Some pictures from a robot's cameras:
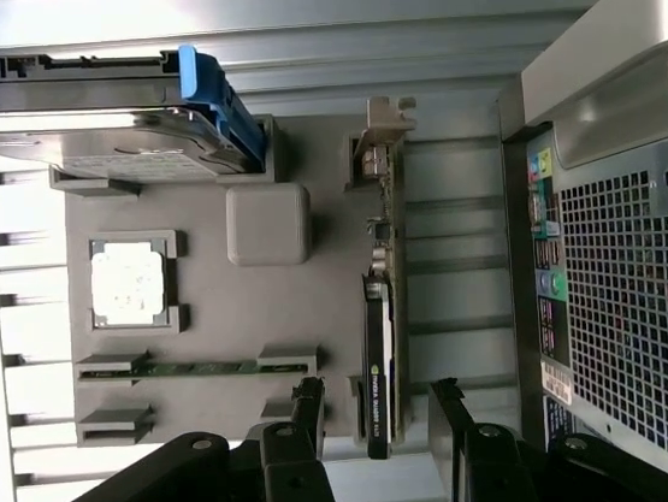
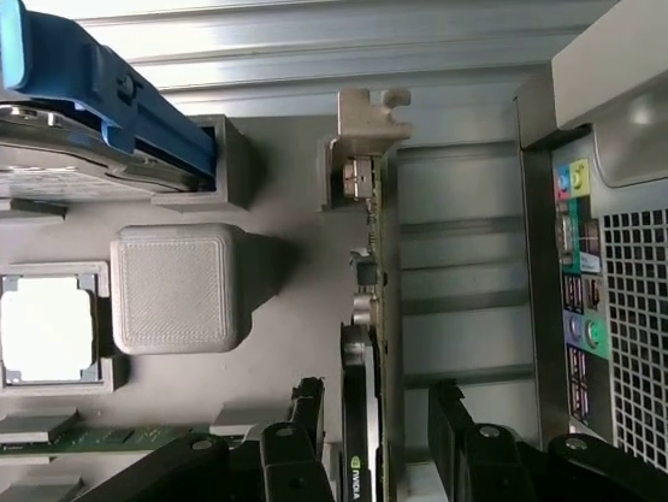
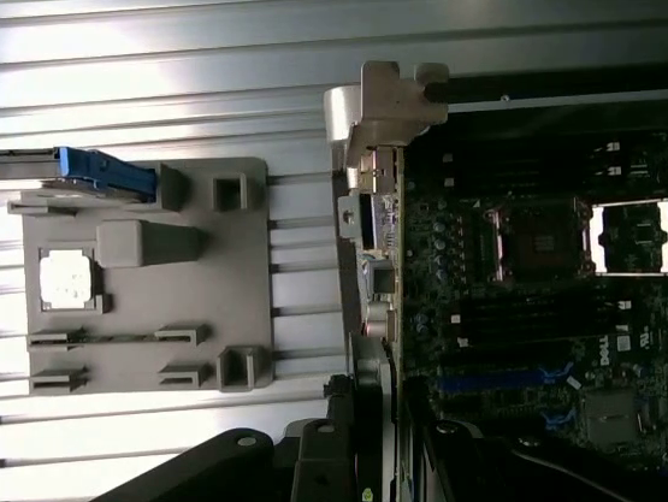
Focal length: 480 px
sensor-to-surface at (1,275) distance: 44.1 cm.
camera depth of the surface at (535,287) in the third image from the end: 29.1 cm.
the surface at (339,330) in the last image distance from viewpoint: 43.2 cm.
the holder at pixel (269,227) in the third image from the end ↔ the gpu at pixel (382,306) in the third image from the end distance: 8.6 cm.
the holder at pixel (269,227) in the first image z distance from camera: 16.6 cm.
